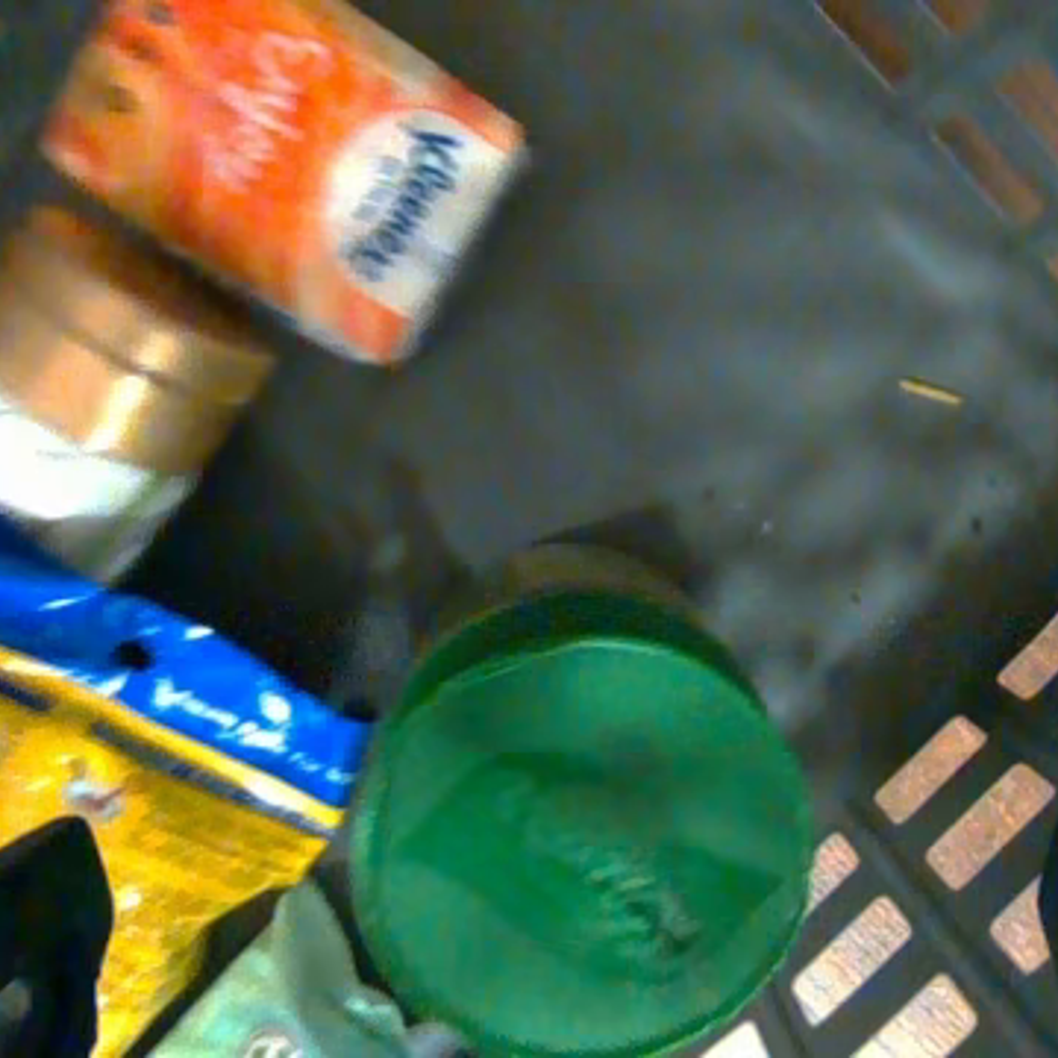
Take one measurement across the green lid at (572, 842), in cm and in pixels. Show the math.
True size ≈ 6.5 cm
Opposite edges: (374, 760), (792, 934)
Size in the image = √((792 − 374)² + (934 − 760)²) = 453 px
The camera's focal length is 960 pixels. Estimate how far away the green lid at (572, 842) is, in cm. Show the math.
Depth = focal length × true size ÷ size in the image = 960 × 6.5 ÷ 453 = 13.8 cm
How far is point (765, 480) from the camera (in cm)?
21.3
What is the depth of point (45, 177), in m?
0.191
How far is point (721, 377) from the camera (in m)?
0.210
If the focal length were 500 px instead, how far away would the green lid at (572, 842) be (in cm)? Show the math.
Depth = focal length × true size ÷ size in the image = 500 × 6.5 ÷ 453 = 7.2 cm
